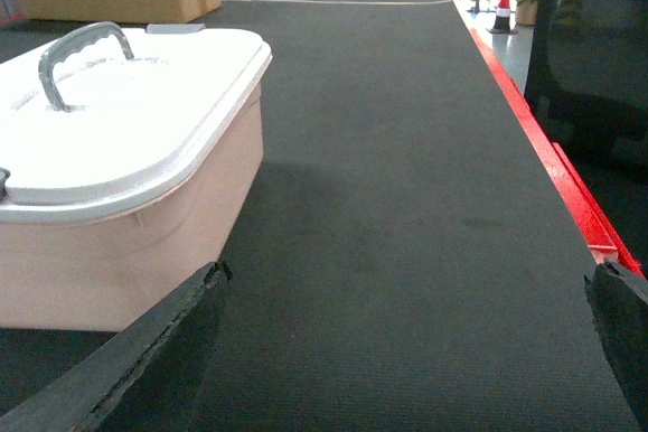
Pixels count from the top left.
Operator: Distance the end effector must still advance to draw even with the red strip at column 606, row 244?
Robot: Approximately 27.8 centimeters.
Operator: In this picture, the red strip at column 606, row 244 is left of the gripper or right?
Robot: My answer: right.
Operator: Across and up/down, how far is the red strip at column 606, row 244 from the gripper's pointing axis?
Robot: Move 22.7 centimeters to the right and 21.5 centimeters down.
